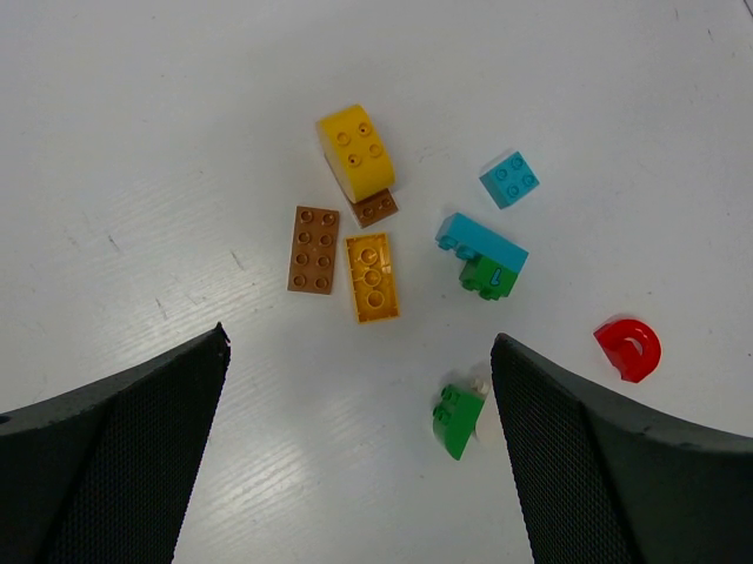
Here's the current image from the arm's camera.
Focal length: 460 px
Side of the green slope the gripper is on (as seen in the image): left
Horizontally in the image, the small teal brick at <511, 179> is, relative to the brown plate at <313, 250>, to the right.
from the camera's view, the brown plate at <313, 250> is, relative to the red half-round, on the left.
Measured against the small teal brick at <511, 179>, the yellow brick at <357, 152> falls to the left in the image.
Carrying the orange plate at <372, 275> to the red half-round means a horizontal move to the right in the frame.
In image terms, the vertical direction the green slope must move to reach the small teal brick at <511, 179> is up.
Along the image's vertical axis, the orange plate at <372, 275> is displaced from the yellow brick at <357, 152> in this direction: down.
